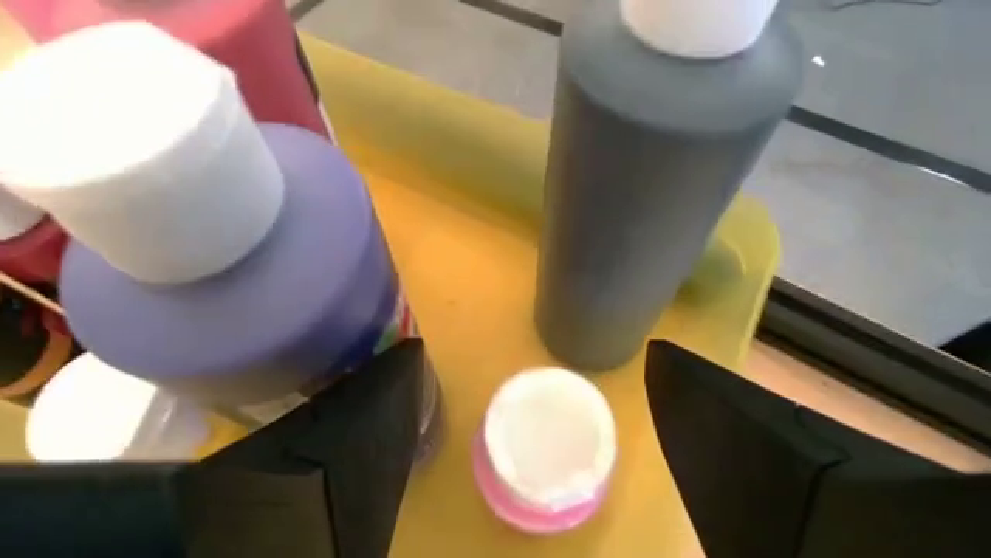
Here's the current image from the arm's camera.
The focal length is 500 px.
<question>Answer right or left: where is the grey bottle at (x=666, y=118) relative to the white cap at (x=135, y=154) in the photo?</question>
<answer>right</answer>
<question>The grey bottle at (x=666, y=118) stays put; to reach it, must the white cap at (x=135, y=154) move farther from the camera or closer to it?</question>
<answer>farther</answer>
